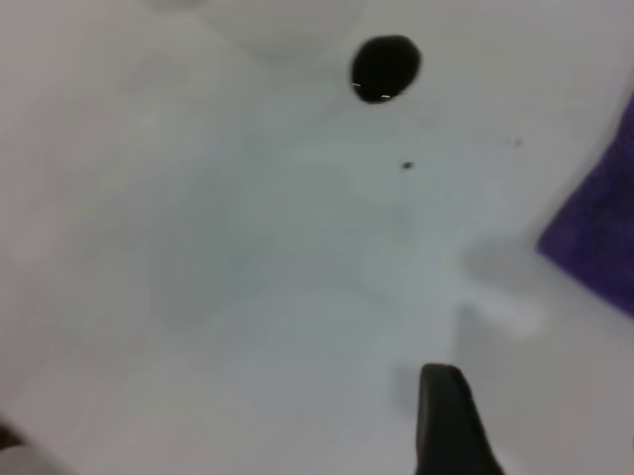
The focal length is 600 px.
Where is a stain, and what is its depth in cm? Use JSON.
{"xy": [385, 67], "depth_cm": 32.5}
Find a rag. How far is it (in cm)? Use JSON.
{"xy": [600, 242], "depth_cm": 29.1}
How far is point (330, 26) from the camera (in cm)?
33.6
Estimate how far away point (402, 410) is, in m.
0.309
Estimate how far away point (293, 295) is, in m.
0.326
